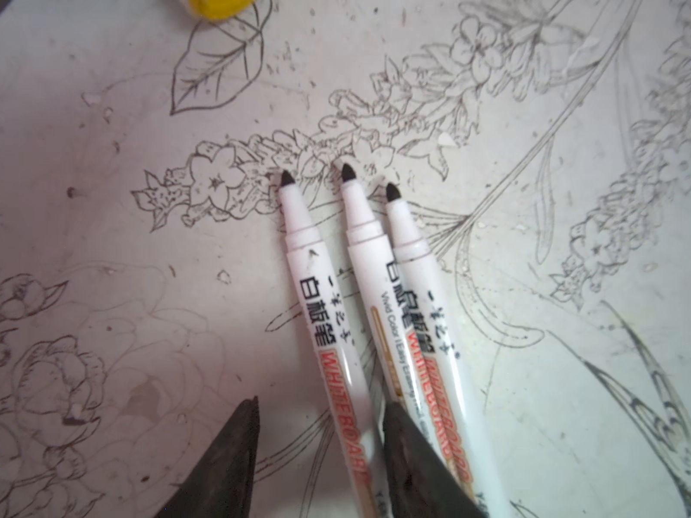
For this image, determine the depth of the spot at 646,473.
Answer: 0.126 metres
Quick sanity check: the spot at 479,101 more than 0.15 metres out from the camera? Write 1 for yes and 0 for no.
Answer: 0
distance from camera to the spot at 297,64?
Answer: 0.101 metres
What's the spatial distance between the spot at 297,64 and the spot at 646,473?
Answer: 0.196 metres
i need the depth for the spot at 524,48
Answer: 0.118 metres
Work out how far the spot at 229,97 is from the camera's viewpoint.
Answer: 0.096 metres
The spot at 330,362 is how far from the camera?
Answer: 0.091 metres
Where along the depth axis is the spot at 5,84, counting from the camera?
Answer: 0.082 metres
